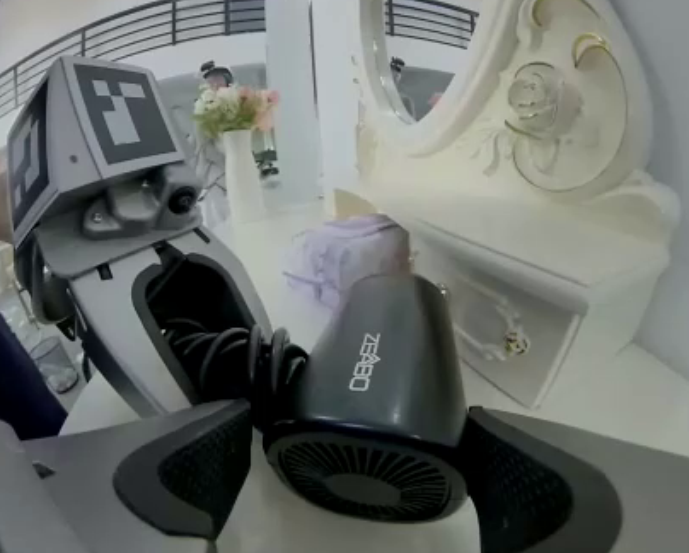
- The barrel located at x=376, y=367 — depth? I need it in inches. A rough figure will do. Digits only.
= 4
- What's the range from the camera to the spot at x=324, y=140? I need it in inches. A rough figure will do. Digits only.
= 50
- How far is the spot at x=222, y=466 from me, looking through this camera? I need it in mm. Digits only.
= 78
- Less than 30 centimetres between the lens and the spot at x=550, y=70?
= yes
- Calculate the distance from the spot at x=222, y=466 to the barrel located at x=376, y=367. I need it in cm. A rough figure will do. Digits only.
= 7
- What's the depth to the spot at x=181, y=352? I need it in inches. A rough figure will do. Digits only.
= 5
